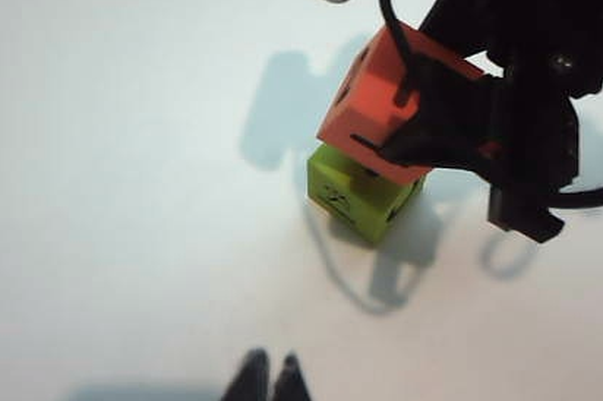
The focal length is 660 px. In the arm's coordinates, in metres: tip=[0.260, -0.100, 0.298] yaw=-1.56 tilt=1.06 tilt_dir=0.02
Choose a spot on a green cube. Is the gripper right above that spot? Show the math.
Green cube: at (357, 196)
Where the gripper would land: below the picture
Gap right in the picture ≈ 0.017 m
Gap up in the picture ≈ 0.130 m
Picture right, in the arm's axes = (cos(yaw), sin(yaw)) = (cos(-1.56), sin(-1.56)) = (0.011, -1.000)
Picture up, in the arm's axes = (-sin(yaw), cos(yaw)) = (1.000, 0.011)
Move = gap right × picture right + gap up × picture up = 0.017 × (0.011, -1.000) + 0.130 × (1.000, 0.011) = (0.130, -0.016) m
New position = tip + move = (0.260, -0.100) + (0.130, -0.016) = (0.390, -0.116) m
Length of the move = √(0.130² + (-0.016)²) = 0.131 m
Lined up (within 0.02 m)? 0.131 ≥ 0.02, so no
